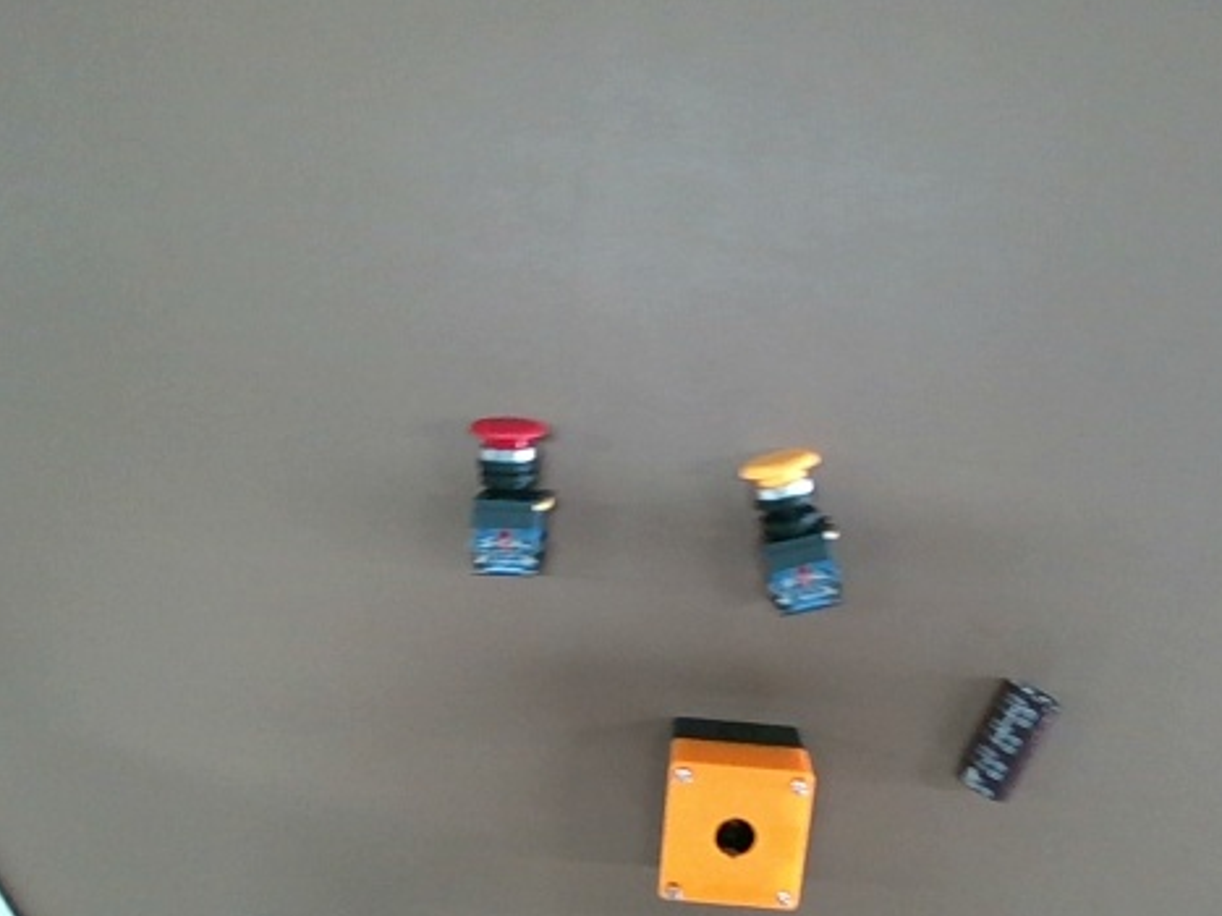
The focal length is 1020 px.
If the red-capped button were picked up and set down at the orange box at (736,778), it would have traveled across the image to the right.
Toward the orange box at (736,778), the red-capped button must move in the image in this vertical direction: down.
